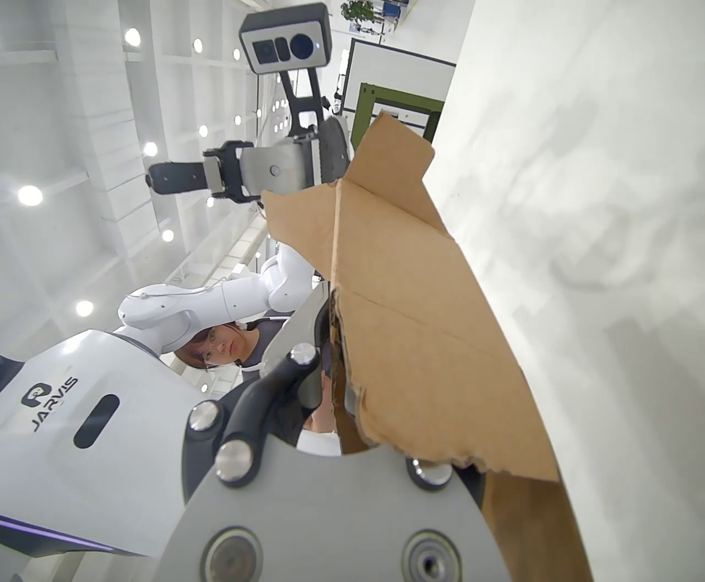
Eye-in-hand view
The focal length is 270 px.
the spot at (146, 134) depth (from camera): 3.83 m
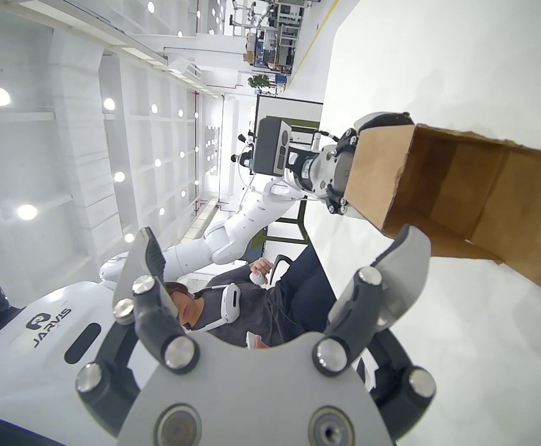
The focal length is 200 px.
the spot at (310, 17) depth (from camera): 2.83 m
